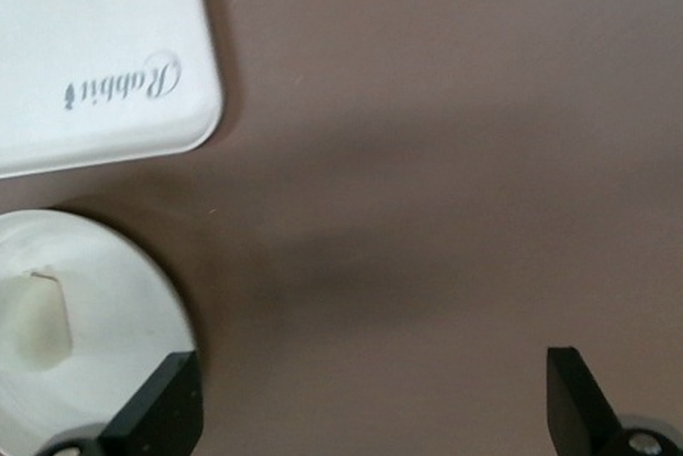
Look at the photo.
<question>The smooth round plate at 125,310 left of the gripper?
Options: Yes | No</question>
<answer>Yes</answer>
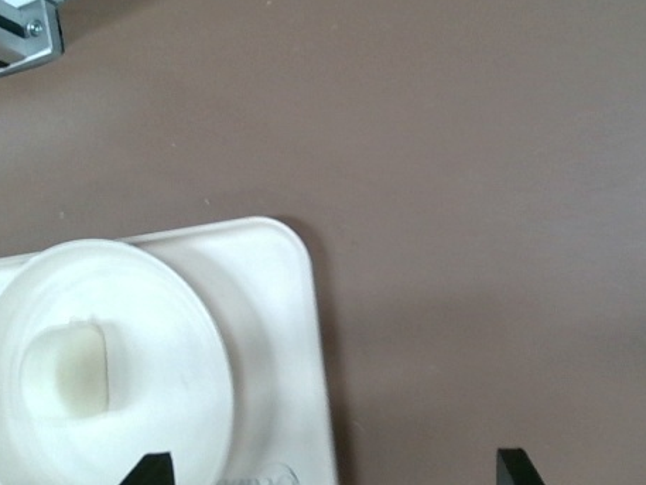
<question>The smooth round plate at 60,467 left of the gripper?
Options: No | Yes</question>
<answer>Yes</answer>
